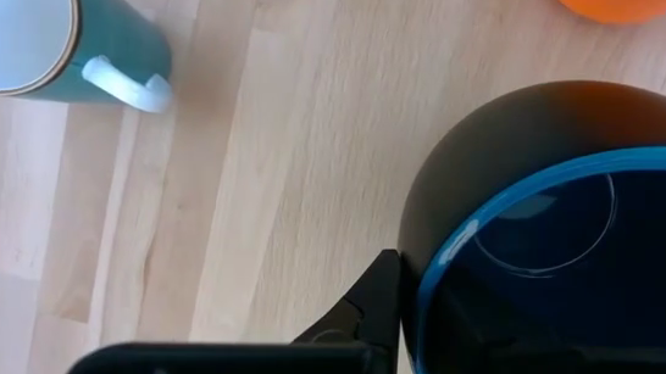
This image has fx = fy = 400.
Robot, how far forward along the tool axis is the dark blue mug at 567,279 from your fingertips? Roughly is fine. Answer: 4 centimeters.
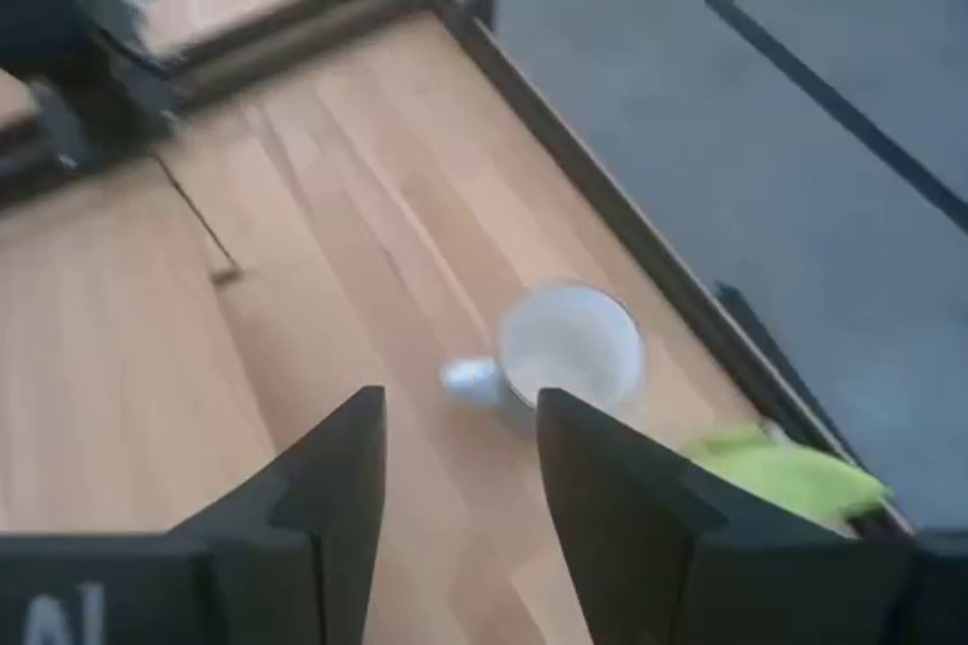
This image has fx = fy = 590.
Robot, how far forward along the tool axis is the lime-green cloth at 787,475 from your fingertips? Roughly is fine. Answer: 25 centimeters.
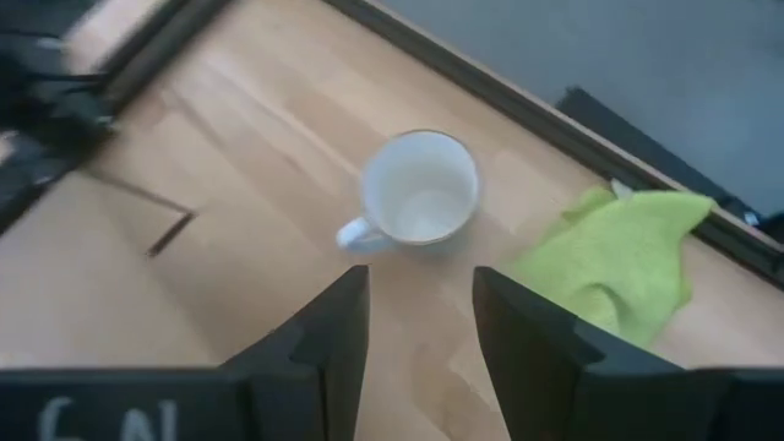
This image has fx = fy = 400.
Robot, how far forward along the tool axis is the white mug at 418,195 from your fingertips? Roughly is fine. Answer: 20 centimeters.
